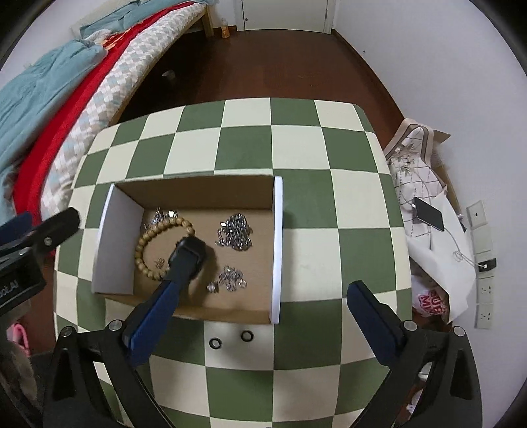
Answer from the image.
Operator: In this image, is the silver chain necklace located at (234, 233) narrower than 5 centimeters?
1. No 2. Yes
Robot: 2. Yes
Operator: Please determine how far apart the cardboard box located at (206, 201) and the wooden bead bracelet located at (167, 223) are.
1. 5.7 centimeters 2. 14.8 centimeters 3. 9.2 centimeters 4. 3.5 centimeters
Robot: 1. 5.7 centimeters
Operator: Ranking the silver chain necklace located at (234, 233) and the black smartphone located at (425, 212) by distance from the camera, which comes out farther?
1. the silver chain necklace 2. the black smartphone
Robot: 2. the black smartphone
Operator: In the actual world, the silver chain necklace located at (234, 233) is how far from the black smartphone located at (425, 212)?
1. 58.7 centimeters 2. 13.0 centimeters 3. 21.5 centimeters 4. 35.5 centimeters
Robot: 1. 58.7 centimeters
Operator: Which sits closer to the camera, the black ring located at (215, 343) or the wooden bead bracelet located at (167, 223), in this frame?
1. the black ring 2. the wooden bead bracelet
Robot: 1. the black ring
